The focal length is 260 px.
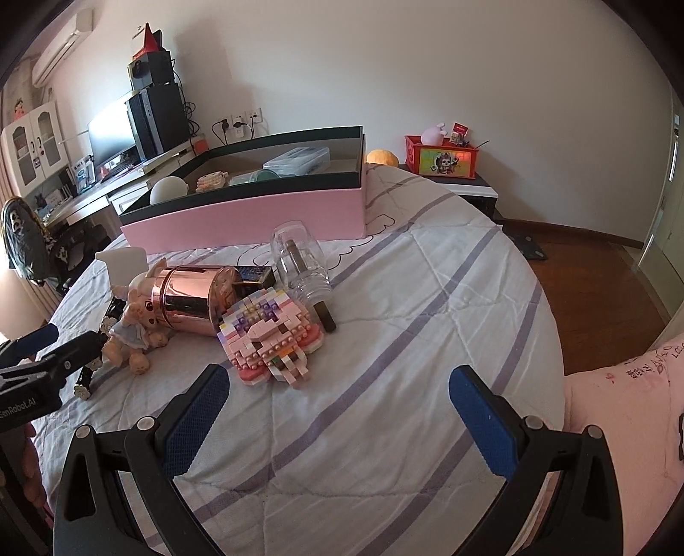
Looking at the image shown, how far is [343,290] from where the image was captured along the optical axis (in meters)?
0.176

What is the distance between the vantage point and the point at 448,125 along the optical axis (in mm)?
1083

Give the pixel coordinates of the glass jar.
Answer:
(299,261)

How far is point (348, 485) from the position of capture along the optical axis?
0.298 feet

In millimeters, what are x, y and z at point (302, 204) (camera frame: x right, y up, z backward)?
(-28, 71, -203)

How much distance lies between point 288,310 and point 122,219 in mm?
259

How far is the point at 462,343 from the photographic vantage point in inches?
5.31

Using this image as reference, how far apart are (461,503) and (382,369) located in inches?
3.15

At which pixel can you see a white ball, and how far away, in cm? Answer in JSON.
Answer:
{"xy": [169, 188], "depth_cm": 23.4}

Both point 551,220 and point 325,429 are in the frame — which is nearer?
point 325,429

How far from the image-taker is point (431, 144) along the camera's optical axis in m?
1.025

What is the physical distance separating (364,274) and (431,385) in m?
0.092

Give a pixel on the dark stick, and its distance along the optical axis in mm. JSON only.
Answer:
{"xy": [325, 317], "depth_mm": 152}

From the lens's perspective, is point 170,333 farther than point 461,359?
Yes

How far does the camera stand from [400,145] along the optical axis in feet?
3.922

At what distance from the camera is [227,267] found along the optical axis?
0.152 meters

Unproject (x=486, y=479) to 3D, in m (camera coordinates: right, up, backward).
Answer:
(0.066, -0.083, -0.081)

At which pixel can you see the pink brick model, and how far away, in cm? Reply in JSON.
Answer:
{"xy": [269, 338], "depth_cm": 12.9}

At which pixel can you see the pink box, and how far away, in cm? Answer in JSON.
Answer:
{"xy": [257, 210], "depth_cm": 21.0}

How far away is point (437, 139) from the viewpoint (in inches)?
39.65

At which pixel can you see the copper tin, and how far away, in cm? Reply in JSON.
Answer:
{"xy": [193, 300], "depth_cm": 13.8}

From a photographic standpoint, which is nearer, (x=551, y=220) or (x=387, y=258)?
(x=387, y=258)

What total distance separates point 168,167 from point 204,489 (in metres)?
1.303
